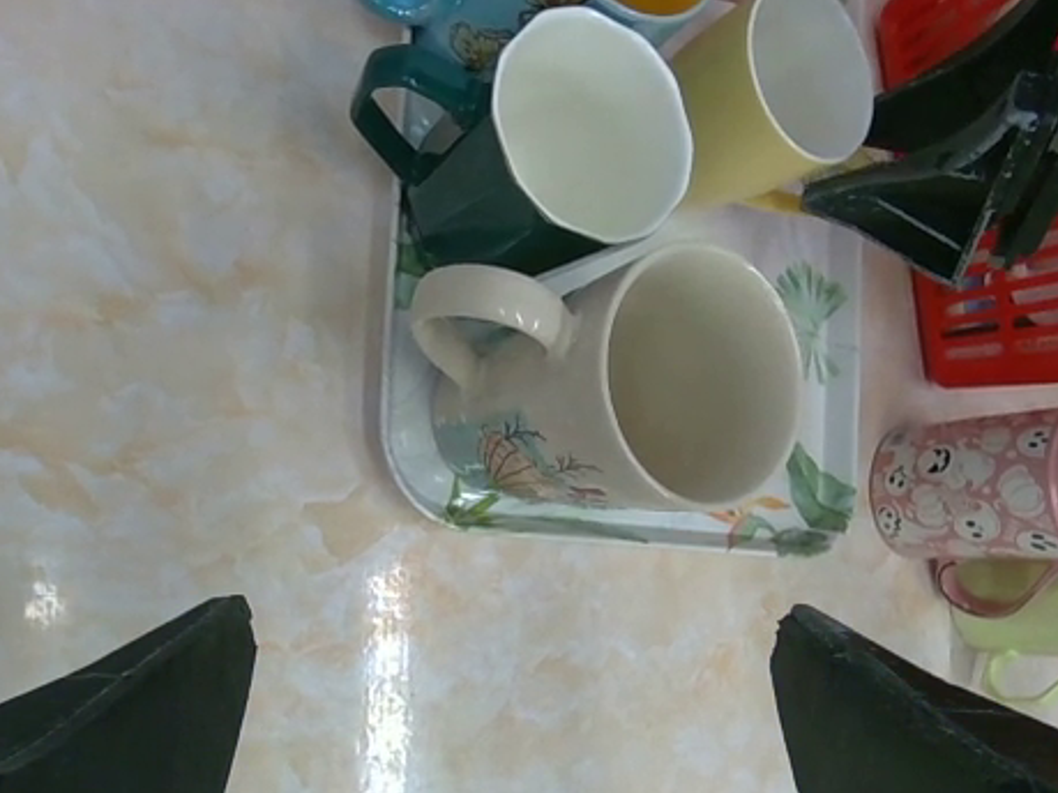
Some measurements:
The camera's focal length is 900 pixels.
Estimate the camera's range to the green handle at (393, 68). (in centimetres) A rough figure will do. Format: JSON
Answer: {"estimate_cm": 30}
How do the beige mug at (651, 390) and the dark green mug at (558, 160) compare in size? Which is bigger? Format: JSON
Answer: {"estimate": "beige mug"}
How much jaw opening does the dark green mug at (558, 160) require? (in centimetres) A rough figure will do. Format: JSON
Answer: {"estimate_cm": 7}
Can I get the width of the beige mug at (651, 390)? (in centimetres) A rough figure will do. Format: JSON
Answer: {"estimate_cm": 8}
Checking: how far is the pink floral mug at (1033, 487) from my camera right now? (in centimetres) A rough figure will do. Format: JSON
Answer: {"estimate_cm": 48}
